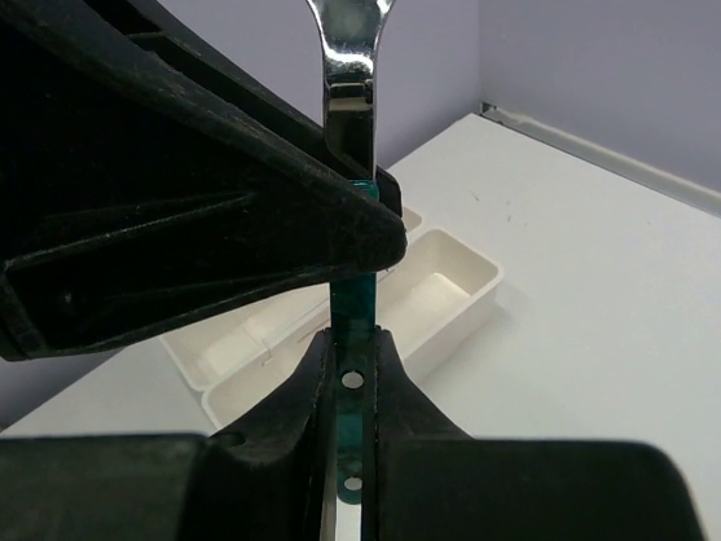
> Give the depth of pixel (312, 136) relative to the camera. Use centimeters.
About 12.2 centimeters.
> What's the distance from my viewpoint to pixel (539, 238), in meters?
About 0.541 meters.
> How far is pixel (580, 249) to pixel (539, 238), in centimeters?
About 4.3 centimeters.
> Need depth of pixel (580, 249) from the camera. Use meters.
About 0.520 meters.
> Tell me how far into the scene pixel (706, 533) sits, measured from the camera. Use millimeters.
About 334 millimeters.
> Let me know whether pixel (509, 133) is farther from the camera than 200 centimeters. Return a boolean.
False
